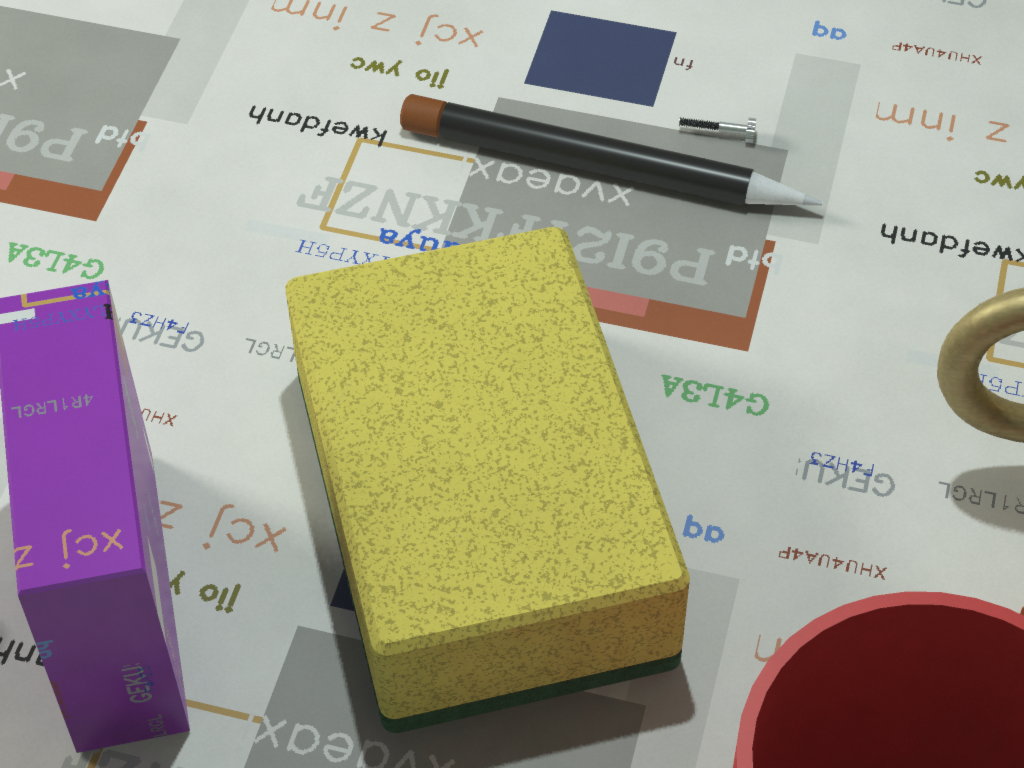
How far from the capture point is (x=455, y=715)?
495 millimetres

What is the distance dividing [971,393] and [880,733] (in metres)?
0.097

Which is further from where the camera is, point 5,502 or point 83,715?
point 5,502

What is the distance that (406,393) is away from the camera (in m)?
0.508

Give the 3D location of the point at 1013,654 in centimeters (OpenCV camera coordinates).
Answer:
(10.0, 5.4, 41.8)

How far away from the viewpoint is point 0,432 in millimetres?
551

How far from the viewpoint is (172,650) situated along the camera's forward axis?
48.3cm

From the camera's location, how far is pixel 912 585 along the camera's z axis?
52.0 centimetres

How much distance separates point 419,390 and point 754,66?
0.604ft

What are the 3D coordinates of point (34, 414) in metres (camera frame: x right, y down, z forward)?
(-0.106, 0.007, 0.465)

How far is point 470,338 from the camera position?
0.518m

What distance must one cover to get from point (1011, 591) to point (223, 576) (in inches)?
7.73

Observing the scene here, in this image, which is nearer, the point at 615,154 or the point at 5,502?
the point at 5,502

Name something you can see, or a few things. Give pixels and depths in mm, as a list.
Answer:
- pen (595, 153): 598 mm
- box (88, 518): 448 mm

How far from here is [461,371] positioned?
0.512 metres

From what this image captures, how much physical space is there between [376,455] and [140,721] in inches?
3.26

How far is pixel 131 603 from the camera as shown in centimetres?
44.8

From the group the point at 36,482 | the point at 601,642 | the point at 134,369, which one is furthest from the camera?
the point at 134,369
